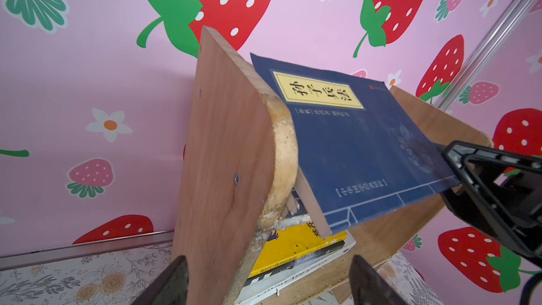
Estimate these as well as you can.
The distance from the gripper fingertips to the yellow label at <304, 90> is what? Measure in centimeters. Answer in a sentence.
The distance separating the yellow label at <304, 90> from the fingertips is 12.1 centimeters.
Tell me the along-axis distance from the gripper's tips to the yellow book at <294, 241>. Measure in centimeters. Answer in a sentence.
The approach depth from the fingertips to the yellow book at <294, 241> is about 14.7 centimeters.
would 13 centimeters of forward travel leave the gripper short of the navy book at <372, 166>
no
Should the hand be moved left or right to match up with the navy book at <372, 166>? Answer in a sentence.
To center on the navy book at <372, 166>, the arm must translate right.
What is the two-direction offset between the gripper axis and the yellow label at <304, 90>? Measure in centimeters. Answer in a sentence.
To line the gripper up with the yellow label at <304, 90> in its own frame, it should move 2.9 centimeters right and 5.2 centimeters up.
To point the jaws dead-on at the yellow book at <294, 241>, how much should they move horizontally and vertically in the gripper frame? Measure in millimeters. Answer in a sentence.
Aligning the claw with the yellow book at <294, 241> in the gripper frame takes 37 millimeters right and 158 millimeters down.
